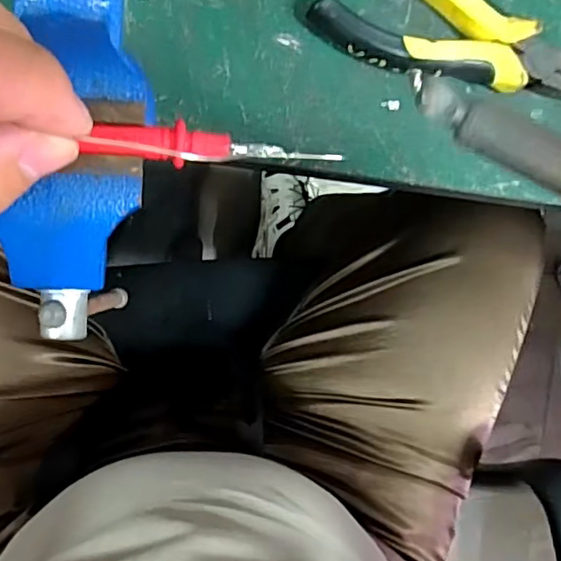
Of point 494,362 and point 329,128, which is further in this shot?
point 494,362

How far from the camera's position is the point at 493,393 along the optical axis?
535mm

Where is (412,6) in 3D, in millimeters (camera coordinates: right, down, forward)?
(57, -124, 282)

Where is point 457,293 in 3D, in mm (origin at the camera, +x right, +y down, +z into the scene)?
(138, 10, 512)

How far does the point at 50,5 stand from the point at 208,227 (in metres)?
0.846

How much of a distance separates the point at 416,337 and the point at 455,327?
0.031 m

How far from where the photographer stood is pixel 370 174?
280mm

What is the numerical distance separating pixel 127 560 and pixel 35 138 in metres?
0.245

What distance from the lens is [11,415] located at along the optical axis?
16.85 inches

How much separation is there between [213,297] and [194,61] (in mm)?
363

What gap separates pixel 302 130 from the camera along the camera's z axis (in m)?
0.272

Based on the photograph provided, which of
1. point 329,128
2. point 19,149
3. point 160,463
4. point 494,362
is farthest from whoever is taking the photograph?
point 494,362

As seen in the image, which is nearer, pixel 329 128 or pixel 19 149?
pixel 19 149

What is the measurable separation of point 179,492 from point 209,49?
0.248 m

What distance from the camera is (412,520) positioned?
1.652 ft

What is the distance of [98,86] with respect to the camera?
162 mm

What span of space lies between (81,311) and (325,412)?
0.359 meters

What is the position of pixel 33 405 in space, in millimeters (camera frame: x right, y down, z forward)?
(-193, 97, 439)

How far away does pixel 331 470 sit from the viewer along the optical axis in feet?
1.652

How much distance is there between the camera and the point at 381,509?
49.6cm

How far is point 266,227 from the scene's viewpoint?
37.27 inches

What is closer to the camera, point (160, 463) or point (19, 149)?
point (19, 149)

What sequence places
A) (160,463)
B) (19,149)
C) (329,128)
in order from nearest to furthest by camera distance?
(19,149) < (329,128) < (160,463)
